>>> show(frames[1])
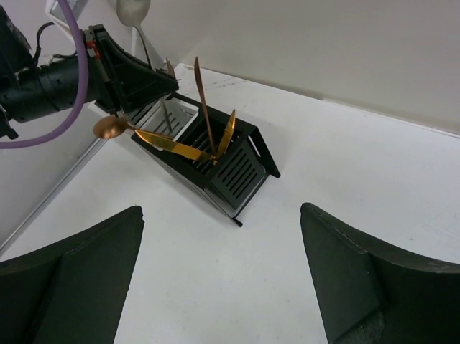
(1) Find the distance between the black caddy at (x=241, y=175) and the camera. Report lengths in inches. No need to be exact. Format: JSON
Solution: {"value_in": 16}
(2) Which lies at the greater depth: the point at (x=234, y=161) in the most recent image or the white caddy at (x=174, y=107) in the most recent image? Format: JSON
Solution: {"value": "white caddy at (x=174, y=107) in the most recent image"}
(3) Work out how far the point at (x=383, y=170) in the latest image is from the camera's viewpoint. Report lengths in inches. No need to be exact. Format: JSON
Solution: {"value_in": 16}
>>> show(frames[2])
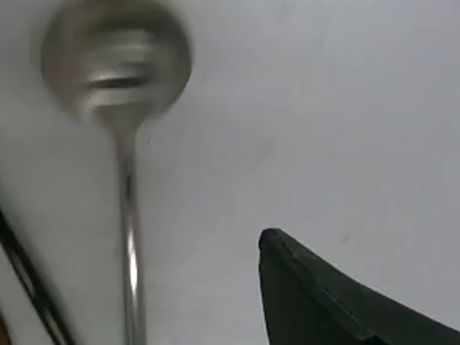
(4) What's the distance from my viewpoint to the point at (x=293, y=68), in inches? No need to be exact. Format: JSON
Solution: {"value_in": 9}
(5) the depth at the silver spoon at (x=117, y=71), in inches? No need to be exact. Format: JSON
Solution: {"value_in": 8}
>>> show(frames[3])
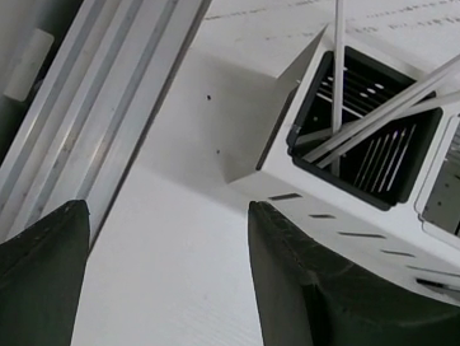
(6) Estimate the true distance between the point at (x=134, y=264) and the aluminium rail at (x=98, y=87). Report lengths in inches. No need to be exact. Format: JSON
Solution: {"value_in": 6}
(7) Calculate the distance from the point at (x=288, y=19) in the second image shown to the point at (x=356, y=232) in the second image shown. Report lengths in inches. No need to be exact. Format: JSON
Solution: {"value_in": 3}
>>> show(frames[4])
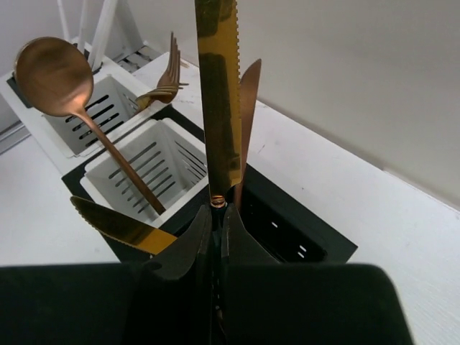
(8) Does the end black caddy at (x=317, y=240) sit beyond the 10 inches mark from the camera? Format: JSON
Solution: {"value": false}
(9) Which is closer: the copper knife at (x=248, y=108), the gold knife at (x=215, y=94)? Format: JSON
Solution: {"value": "gold knife"}
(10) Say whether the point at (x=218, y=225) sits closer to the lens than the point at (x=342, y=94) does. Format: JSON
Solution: {"value": true}
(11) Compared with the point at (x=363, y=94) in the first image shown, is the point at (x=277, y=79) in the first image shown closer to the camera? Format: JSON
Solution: {"value": false}
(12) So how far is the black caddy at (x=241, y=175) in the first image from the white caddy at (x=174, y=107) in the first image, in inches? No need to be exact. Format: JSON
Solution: {"value_in": 7}
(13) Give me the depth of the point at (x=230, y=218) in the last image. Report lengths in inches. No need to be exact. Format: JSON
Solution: {"value_in": 5}
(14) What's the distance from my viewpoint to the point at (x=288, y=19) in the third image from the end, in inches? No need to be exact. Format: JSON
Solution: {"value_in": 9}
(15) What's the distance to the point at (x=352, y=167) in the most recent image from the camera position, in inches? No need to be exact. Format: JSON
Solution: {"value_in": 14}
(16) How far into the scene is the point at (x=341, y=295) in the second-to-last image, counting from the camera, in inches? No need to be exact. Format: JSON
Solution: {"value_in": 3}
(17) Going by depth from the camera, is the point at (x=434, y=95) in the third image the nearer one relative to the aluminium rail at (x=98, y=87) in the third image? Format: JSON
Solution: {"value": true}
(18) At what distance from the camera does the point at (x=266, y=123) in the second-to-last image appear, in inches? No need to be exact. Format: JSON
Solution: {"value_in": 17}
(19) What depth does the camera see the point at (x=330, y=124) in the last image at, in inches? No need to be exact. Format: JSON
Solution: {"value_in": 14}
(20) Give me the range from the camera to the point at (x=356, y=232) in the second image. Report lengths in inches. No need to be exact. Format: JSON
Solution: {"value_in": 10}
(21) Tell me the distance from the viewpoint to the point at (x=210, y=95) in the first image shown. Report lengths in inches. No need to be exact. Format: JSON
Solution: {"value_in": 25}
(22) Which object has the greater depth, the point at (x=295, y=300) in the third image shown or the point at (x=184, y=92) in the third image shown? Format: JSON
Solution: {"value": "point at (x=184, y=92) in the third image shown"}
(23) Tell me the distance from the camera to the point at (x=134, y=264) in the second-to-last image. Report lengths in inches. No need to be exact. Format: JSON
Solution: {"value_in": 16}
